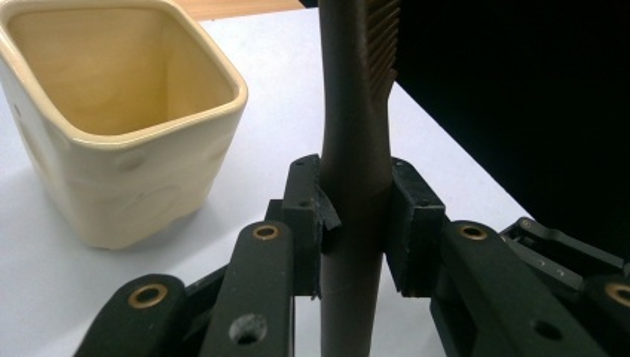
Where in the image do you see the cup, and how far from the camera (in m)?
[119, 112], 0.200 m

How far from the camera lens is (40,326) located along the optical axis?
0.522 ft

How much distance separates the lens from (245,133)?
0.286 metres

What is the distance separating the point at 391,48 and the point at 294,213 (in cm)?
4.8

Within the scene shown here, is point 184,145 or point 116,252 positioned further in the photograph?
point 116,252

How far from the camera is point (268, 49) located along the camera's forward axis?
1.206 ft

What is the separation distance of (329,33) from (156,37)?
0.139 m

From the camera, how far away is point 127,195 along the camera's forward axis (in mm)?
138

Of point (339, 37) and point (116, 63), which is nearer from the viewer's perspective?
point (339, 37)

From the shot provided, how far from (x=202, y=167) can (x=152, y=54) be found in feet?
0.242

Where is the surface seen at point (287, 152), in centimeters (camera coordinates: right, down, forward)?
(-2.4, -2.3, 29.5)

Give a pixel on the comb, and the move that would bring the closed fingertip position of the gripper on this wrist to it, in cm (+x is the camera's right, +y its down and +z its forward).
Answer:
(355, 149), offset (0.0, -1.4, -2.9)

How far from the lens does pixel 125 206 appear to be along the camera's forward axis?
0.145 meters

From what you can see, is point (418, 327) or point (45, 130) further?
point (418, 327)

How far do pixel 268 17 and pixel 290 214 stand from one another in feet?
1.291

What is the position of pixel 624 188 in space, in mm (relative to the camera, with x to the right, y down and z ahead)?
(585, 19, 601)

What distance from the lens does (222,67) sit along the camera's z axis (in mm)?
157

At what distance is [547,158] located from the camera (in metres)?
0.695

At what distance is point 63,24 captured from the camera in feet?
0.467
